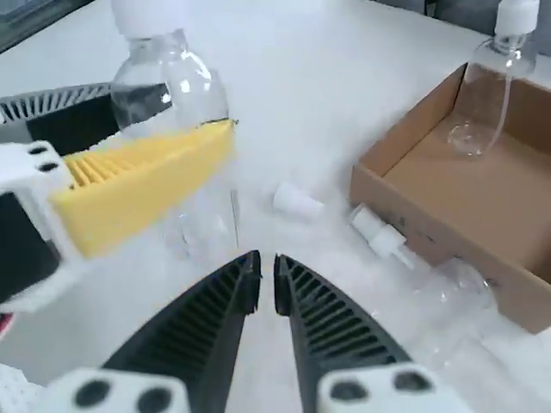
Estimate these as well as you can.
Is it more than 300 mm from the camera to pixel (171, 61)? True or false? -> False.
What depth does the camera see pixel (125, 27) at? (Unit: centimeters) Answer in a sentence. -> The z-distance from the camera to pixel (125, 27) is 12.5 cm.
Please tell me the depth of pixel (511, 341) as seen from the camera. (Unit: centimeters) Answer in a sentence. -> The distance from the camera to pixel (511, 341) is 25.7 cm.
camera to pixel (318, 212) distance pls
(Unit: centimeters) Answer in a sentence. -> Pixel (318, 212) appears at a camera distance of 32.3 cm.
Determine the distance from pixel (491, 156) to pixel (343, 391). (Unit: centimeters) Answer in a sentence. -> The distance from pixel (491, 156) to pixel (343, 391) is 32.4 cm.
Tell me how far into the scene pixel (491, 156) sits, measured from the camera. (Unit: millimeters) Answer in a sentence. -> In camera coordinates, pixel (491, 156) has a depth of 338 mm.
